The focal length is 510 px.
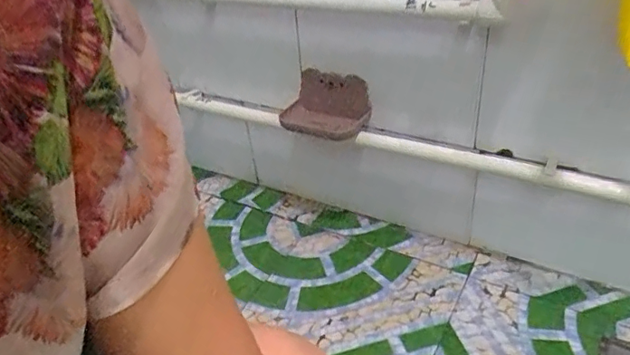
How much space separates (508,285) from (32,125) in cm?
77.1

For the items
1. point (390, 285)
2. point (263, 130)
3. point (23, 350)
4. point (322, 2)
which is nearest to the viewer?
point (23, 350)

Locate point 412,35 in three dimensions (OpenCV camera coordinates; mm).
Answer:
(139, -203, 728)

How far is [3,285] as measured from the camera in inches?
6.94

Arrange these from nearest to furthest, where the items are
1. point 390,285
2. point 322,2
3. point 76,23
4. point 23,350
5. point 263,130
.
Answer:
point 76,23, point 23,350, point 322,2, point 390,285, point 263,130

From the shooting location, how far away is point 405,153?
77.2 centimetres

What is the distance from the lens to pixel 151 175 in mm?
206

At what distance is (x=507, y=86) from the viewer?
0.778 m

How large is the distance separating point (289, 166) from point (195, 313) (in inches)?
29.89

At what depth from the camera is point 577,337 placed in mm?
714

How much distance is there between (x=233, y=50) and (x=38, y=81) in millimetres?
743

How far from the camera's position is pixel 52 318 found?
18.3 cm

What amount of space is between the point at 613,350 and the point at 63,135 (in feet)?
2.497

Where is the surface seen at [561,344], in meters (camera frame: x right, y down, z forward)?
(0.340, 0.230, 0.701)

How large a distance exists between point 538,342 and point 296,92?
0.525 m

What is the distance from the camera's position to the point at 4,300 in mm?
178

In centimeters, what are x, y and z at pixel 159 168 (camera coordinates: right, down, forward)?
(-6.4, -0.4, 20.9)

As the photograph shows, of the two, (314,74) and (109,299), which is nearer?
(109,299)

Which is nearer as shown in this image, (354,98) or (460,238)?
(354,98)

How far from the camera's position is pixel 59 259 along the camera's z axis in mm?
175

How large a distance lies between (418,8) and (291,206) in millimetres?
487

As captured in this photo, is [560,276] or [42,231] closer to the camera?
[42,231]

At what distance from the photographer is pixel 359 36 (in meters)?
0.786
